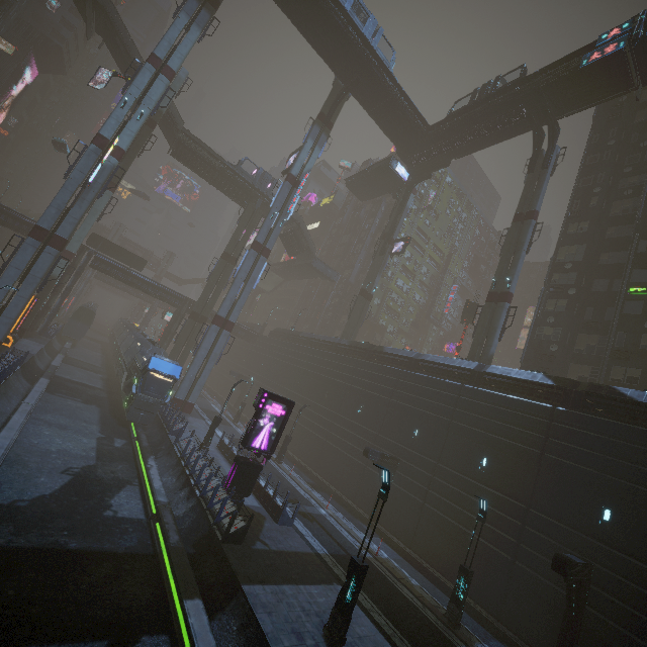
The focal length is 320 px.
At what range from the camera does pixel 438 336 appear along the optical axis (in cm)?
7162

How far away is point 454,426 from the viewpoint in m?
23.3

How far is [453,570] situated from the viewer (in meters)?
19.6

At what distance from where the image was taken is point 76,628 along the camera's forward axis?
28.5 ft

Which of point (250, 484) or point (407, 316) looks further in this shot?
point (407, 316)

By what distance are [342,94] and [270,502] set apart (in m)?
42.8

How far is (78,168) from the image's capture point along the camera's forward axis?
26047 mm

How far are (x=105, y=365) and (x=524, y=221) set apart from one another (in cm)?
5360

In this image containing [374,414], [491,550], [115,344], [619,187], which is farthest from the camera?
[115,344]

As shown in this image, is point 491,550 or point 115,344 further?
point 115,344

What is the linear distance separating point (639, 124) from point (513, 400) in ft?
120

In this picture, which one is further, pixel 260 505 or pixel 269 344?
pixel 269 344

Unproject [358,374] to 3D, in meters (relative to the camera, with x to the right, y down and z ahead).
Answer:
(3.56, 5.21, 33.03)

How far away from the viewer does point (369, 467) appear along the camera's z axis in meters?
27.2

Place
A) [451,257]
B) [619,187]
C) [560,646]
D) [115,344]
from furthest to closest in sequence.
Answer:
[451,257], [115,344], [619,187], [560,646]

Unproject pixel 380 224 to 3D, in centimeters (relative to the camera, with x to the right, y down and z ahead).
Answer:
(1126, -1943, 6378)

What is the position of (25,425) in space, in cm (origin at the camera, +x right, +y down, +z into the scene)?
(-1694, 578, 1841)

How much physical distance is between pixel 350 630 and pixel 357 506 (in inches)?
607

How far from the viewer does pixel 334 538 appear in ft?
60.5

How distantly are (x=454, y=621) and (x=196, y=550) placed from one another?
465 inches

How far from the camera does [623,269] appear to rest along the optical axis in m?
29.9

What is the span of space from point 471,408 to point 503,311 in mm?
11052

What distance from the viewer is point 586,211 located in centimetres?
3322
